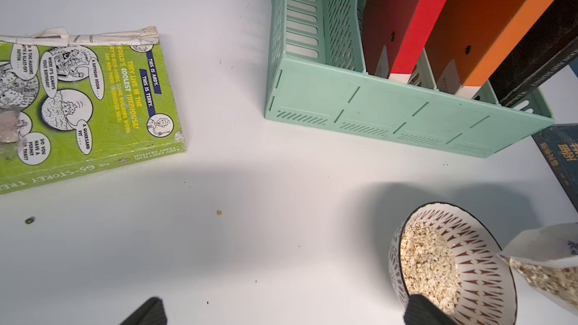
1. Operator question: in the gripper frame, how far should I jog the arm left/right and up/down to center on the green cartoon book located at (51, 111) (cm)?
left: 19.5cm and up: 2.6cm
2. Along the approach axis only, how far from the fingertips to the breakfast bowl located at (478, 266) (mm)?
103mm
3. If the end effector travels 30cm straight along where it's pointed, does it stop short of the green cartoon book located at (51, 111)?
no
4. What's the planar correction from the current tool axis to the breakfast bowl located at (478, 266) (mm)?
right: 180mm and down: 101mm
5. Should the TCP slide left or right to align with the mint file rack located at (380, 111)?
right
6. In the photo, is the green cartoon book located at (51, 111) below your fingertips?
no
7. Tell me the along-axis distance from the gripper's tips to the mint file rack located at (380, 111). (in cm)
20.4cm
